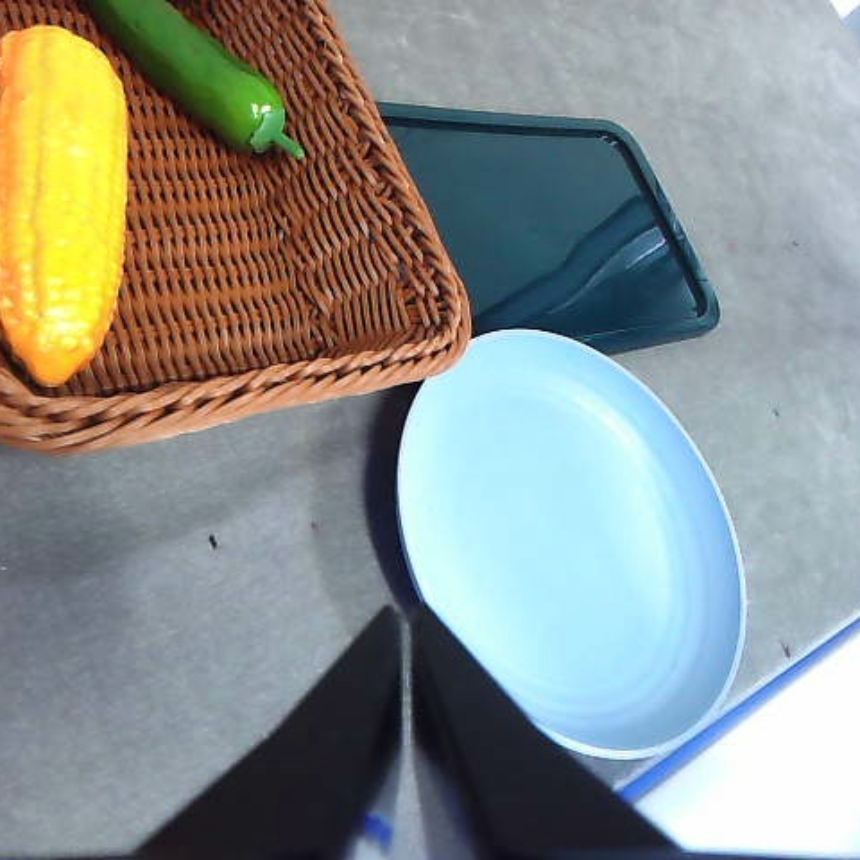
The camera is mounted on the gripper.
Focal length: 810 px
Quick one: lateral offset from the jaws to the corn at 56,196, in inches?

4.5 in left

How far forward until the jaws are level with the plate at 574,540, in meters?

0.249 m

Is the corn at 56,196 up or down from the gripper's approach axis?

up

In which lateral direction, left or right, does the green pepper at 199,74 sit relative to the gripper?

left

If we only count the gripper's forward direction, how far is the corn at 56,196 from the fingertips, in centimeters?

17.1 cm

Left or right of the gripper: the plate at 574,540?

right

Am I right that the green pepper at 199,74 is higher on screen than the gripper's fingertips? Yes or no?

yes

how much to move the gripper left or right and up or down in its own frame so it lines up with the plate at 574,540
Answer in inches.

3.2 in right; 4.7 in down

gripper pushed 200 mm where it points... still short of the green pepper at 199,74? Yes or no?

yes

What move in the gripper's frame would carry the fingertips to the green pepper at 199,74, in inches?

3.5 in left; 3.6 in up; 10.7 in forward

